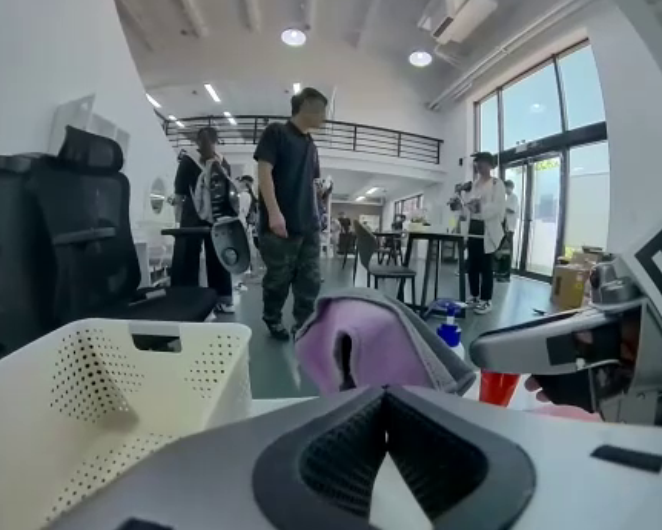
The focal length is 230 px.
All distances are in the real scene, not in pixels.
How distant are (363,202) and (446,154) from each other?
2716 millimetres

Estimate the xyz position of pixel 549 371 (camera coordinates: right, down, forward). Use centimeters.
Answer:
(14.2, 7.3, 10.4)

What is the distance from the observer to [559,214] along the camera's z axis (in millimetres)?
2642

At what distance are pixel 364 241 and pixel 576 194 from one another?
377.8 cm

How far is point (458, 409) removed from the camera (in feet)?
0.23

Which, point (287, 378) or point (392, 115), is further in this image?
point (392, 115)

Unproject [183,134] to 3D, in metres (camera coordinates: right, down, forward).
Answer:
(-3.961, -3.346, 5.334)

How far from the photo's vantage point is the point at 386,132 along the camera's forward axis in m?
5.44

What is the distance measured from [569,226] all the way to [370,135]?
4.91 m

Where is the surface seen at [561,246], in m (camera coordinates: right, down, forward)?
(3.726, -0.330, 2.657)

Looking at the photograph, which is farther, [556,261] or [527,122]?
[527,122]

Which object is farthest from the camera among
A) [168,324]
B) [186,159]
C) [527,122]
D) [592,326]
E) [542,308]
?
[527,122]

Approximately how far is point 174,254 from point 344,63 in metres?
6.48

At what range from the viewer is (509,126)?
11.641ft

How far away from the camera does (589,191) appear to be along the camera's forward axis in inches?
83.57

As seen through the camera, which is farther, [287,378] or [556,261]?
[556,261]

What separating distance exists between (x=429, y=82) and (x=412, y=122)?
4.284 feet

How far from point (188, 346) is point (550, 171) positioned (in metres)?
5.03

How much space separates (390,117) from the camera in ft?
17.61

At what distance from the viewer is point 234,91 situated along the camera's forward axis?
5.45 meters

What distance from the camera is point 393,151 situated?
554.7 centimetres

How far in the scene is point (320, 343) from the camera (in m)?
0.23

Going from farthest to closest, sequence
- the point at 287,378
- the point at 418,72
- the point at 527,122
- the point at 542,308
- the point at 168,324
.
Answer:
the point at 418,72, the point at 527,122, the point at 542,308, the point at 287,378, the point at 168,324
